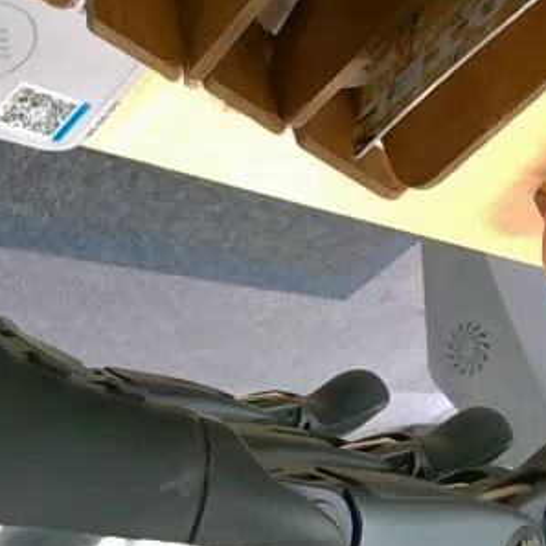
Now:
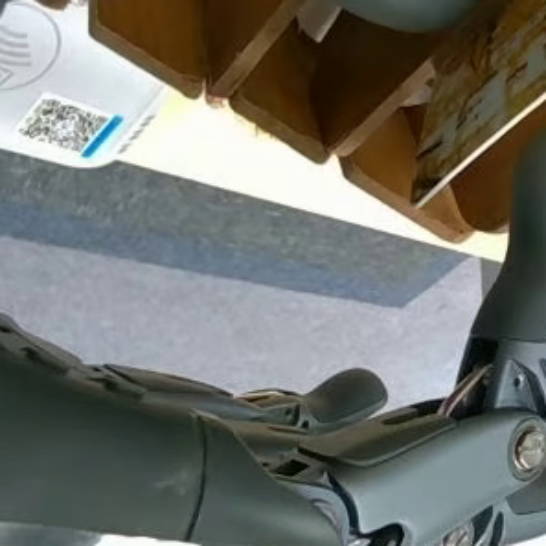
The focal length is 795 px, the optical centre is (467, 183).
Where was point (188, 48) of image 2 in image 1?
[167, 39]
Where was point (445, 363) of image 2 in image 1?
[390, 353]
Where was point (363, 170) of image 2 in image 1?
[313, 138]
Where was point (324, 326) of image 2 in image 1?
[267, 320]
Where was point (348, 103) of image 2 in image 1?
[300, 83]
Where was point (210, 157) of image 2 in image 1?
[170, 140]
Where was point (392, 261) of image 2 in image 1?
[335, 253]
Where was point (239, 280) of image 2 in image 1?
[182, 276]
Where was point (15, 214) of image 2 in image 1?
out of view
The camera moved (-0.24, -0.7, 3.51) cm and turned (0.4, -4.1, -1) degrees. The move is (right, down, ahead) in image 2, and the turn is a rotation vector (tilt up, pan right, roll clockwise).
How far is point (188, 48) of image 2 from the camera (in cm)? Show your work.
Same point in image 1: (167, 39)
Lens distortion: small
Without the rotation = (167, 39) rotated by (-0.4, 4.1, 1) degrees = (233, 43)
Shift in x = 233 - 188 = 45 px
Pixels from centre = 233 - 467 = -234 px
Depth = (focal length * move right - pixels from centre * move ahead) / shift = (795 * (-0.24) - (-234) * 3.51) / 45 = (-190.8 - (-821.34)) / 45 = 630.54 / 45 = 14.0 cm
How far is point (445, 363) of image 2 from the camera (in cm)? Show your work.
Same point in image 1: (390, 353)
Lens distortion: small
Without the rotation = (390, 353) rotated by (-0.4, 4.1, 1) degrees = (444, 357)
Shift in y = 357 - 363 = -6 px, too small to triangulate
Estimated depth ~ 264.2 cm
